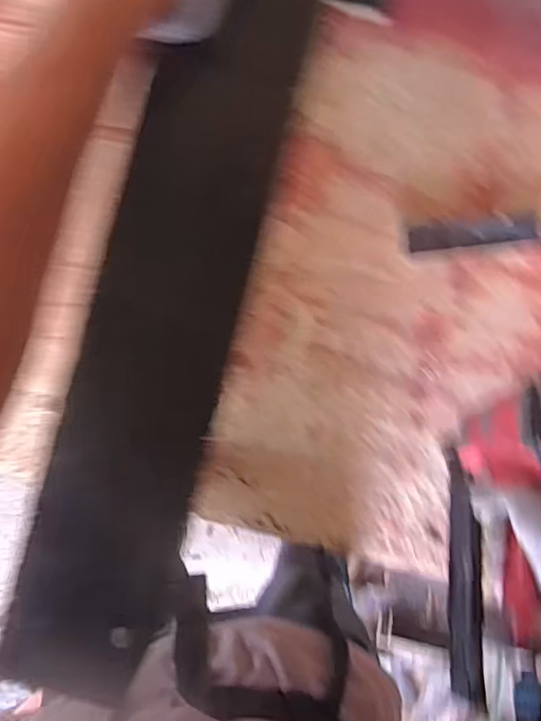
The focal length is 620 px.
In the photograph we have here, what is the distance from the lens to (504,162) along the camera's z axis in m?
0.879

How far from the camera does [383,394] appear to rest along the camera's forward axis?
84.6 centimetres

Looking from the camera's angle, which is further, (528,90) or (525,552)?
(528,90)

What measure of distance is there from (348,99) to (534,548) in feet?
1.955

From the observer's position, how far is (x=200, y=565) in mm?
1519

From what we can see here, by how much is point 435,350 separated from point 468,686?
0.419 m

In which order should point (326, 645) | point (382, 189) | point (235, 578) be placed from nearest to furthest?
1. point (326, 645)
2. point (382, 189)
3. point (235, 578)

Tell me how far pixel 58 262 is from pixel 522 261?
738 mm

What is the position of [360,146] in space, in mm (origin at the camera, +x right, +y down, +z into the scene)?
(118, -280, 844)

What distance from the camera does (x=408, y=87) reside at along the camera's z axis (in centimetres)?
86.1

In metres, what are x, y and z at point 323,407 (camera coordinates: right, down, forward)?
(0.072, 0.065, 0.846)

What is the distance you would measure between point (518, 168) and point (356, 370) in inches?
13.93

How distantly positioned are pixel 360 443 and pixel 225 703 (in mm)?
458

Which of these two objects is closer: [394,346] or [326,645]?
[326,645]

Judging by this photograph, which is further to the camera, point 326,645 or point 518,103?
point 518,103

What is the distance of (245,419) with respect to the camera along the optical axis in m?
0.834

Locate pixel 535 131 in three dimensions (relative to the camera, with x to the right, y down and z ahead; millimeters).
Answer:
(362, -311, 887)

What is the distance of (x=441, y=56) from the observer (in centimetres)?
86.4

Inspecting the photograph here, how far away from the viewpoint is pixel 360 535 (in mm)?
861

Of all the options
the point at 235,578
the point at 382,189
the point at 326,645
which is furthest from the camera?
the point at 235,578

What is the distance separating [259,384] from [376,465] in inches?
7.91

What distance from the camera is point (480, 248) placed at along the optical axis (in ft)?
2.848

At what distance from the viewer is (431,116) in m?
0.872
